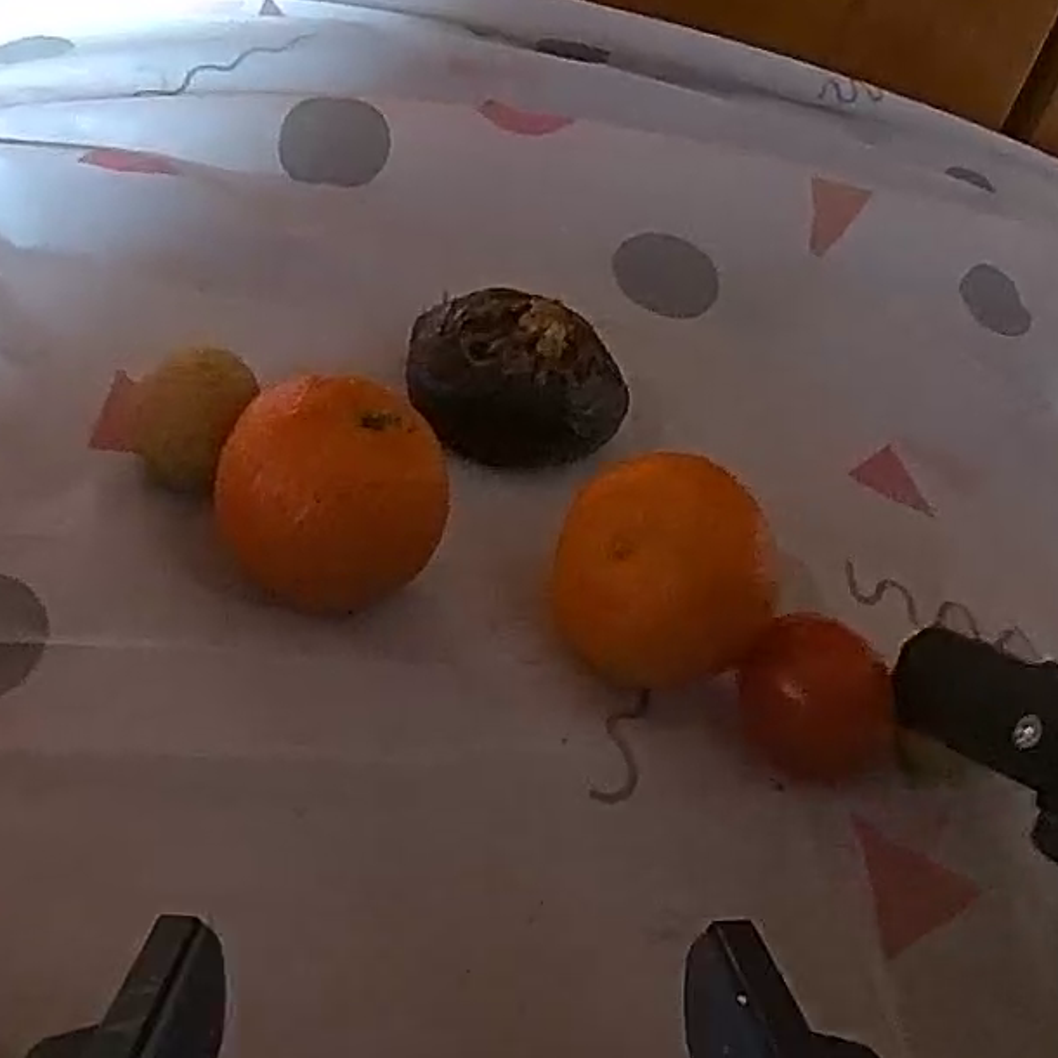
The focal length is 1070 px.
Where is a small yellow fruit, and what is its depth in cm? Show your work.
Position in the image: (195, 399)
Opposite edges: (154, 479), (218, 349)
Apparent size = sqrt((218 - 154)**2 + (479 - 349)**2) = 145 px
Actual size ~ 2.6 cm
Distance = focal length * actual size / apparent size = 1070 * 2.6 / 145 = 19.2 cm
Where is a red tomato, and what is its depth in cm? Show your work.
Position in the image: (810, 680)
Opposite edges: (815, 614), (815, 779)
Apparent size = 779 - 614 = 165 px
Actual size ~ 2.9 cm
Distance = focal length * actual size / apparent size = 1070 * 2.9 / 165 = 18.8 cm
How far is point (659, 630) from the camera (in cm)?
17.2
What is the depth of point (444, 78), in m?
0.335
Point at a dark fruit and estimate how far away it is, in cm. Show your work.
Position in the image: (512, 375)
Opposite edges: (406, 378), (623, 378)
Apparent size = 623 - 406 = 217 px
Actual size ~ 4.6 cm
Distance = focal length * actual size / apparent size = 1070 * 4.6 / 217 = 22.7 cm
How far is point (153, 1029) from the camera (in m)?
0.094
